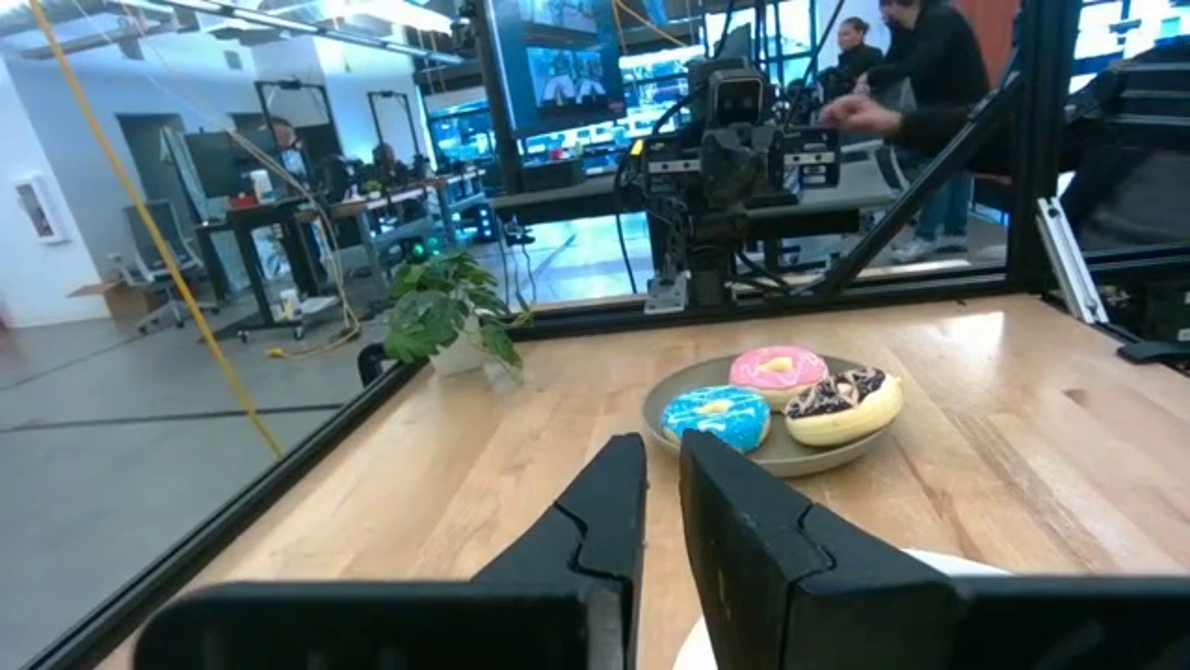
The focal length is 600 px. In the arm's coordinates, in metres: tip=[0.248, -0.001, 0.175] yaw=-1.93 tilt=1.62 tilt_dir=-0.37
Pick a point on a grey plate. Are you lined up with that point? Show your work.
Grey plate: pixel (783, 455)
Where the gripper would land if lowered straight down: below the picture
Gap right in the picture: about 0.099 m
Gap up in the picture: about 0.293 m
Picture right, in the arm's axes = (cos(yaw), sin(yaw)) = (cos(-1.93), sin(-1.93)) = (-0.352, -0.936)
Picture up, in the arm's axes = (-sin(yaw), cos(yaw)) = (0.936, -0.352)
Move = gap right * picture right + gap up * picture up = 0.099 * (-0.352, -0.936) + 0.293 * (0.936, -0.352) = (0.239, -0.196) m
Target = tip + move = (0.248, -0.001) + (0.239, -0.196) = (0.487, -0.197) m
Distance to move = sqrt(0.239^2 + (-0.196)^2) = 0.309 m
Lined up (within 0.02 m)? 0.309 >= 0.02, so no
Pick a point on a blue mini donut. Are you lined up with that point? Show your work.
Blue mini donut: pixel (720, 410)
Where the gripper would land if lowered straight down: below the picture
Gap right in the picture: about 0.061 m
Gap up in the picture: about 0.323 m
Picture right, in the arm's axes = (cos(yaw), sin(yaw)) = (cos(-1.93), sin(-1.93)) = (-0.352, -0.936)
Picture up, in the arm's axes = (-sin(yaw), cos(yaw)) = (0.936, -0.352)
Move = gap right * picture right + gap up * picture up = 0.061 * (-0.352, -0.936) + 0.323 * (0.936, -0.352) = (0.281, -0.171) m
Target = tip + move = (0.248, -0.001) + (0.281, -0.171) = (0.529, -0.172) m
Distance to move = sqrt(0.281^2 + (-0.171)^2) = 0.329 m
Lined up (within 0.02 m)? 0.329 >= 0.02, so no
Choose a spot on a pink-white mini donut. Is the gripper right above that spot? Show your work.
Pink-white mini donut: pixel (778, 371)
Where the gripper would land if lowered straight down: below the picture
Gap right in the picture: about 0.118 m
Gap up in the picture: about 0.370 m
Picture right, in the arm's axes = (cos(yaw), sin(yaw)) = (cos(-1.93), sin(-1.93)) = (-0.352, -0.936)
Picture up, in the arm's axes = (-sin(yaw), cos(yaw)) = (0.936, -0.352)
Move = gap right * picture right + gap up * picture up = 0.118 * (-0.352, -0.936) + 0.370 * (0.936, -0.352) = (0.305, -0.241) m
Target = tip + move = (0.248, -0.001) + (0.305, -0.241) = (0.553, -0.242) m
Distance to move = sqrt(0.305^2 + (-0.241)^2) = 0.389 m
Lined up (within 0.02 m)? 0.389 >= 0.02, so no
